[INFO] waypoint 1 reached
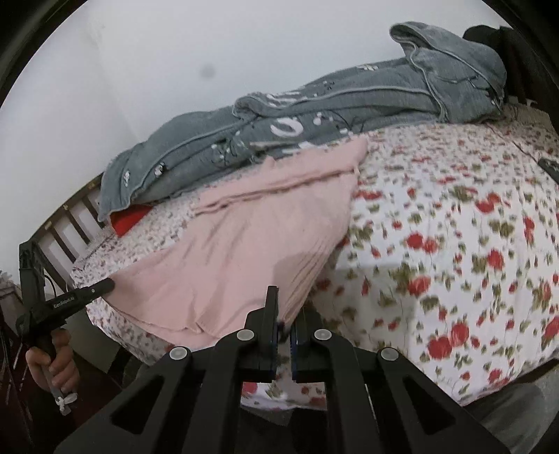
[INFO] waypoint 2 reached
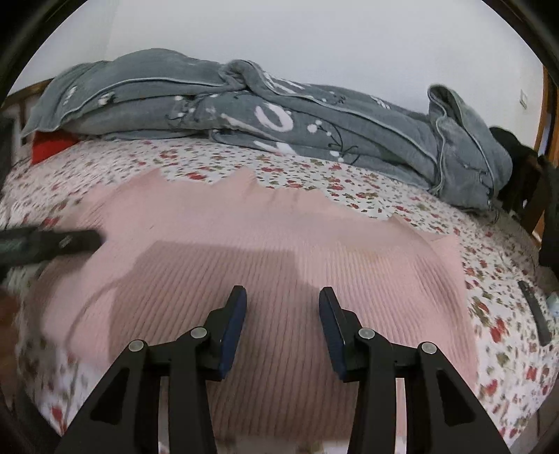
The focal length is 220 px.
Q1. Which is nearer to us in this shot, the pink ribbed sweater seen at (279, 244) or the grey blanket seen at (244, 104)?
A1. The pink ribbed sweater

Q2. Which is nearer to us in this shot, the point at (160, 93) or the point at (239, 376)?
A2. The point at (239, 376)

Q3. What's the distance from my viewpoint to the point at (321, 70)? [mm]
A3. Approx. 610 mm

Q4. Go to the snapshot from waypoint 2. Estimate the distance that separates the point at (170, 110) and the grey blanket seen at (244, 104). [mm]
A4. Approx. 199 mm

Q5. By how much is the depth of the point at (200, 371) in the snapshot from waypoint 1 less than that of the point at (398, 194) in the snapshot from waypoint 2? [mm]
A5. 344 mm

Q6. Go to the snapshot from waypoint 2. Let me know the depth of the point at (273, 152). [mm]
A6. Approx. 471 mm

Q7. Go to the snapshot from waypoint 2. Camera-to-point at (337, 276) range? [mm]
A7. Approx. 149 mm

